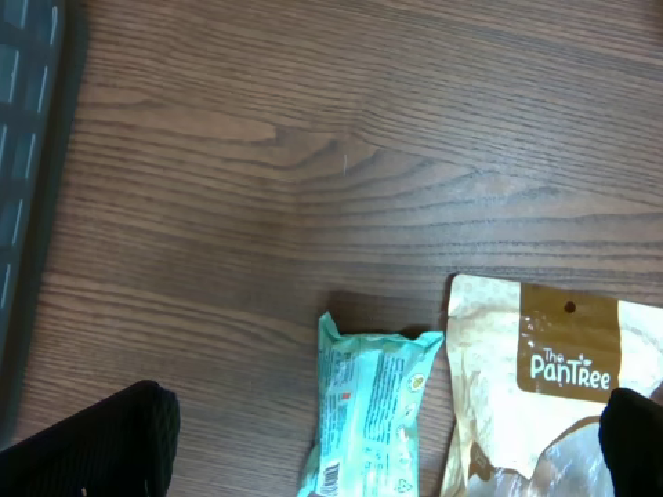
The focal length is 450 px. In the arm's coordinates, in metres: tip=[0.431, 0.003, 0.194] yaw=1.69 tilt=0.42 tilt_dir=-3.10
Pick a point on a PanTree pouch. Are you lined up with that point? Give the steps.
PanTree pouch: pixel (547, 345)
Spot straight below the gripper: (373, 289)
Offset right in the image ~ 0.107 m
Offset up in the image ~ -0.031 m
Image right, in the arm's axes = (cos(yaw), sin(yaw)) = (cos(1.69), sin(1.69)) = (-0.119, 0.993)
Image up, in the arm's axes = (-sin(yaw), cos(yaw)) = (-0.993, -0.119)
Move = offset right * image right + offset up * image up = 0.107 * (-0.119, 0.993) + (-0.031) * (-0.993, -0.119) = (0.018, 0.110) m
Target = tip + move = (0.431, 0.003) + (0.018, 0.110) = (0.449, 0.113) m
Length of the move = sqrt(0.018**2 + 0.110**2) = 0.111 m
Lined up (within 0.02 m)? 0.111 >= 0.02, so no
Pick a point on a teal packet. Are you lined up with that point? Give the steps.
Teal packet: pixel (373, 366)
Spot straight below the gripper: (373, 289)
Offset right in the image ~ 0.000 m
Offset up in the image ~ -0.042 m
Image right, in the arm's axes = (cos(yaw), sin(yaw)) = (cos(1.69), sin(1.69)) = (-0.119, 0.993)
Image up, in the arm's axes = (-sin(yaw), cos(yaw)) = (-0.993, -0.119)
Move = offset right * image right + offset up * image up = 0.000 * (-0.119, 0.993) + (-0.042) * (-0.993, -0.119) = (0.042, 0.005) m
Target = tip + move = (0.431, 0.003) + (0.042, 0.005) = (0.473, 0.008) m
Length of the move = sqrt(0.042**2 + 0.005**2) = 0.042 m
Lined up (within 0.02 m)? 0.042 >= 0.02, so no
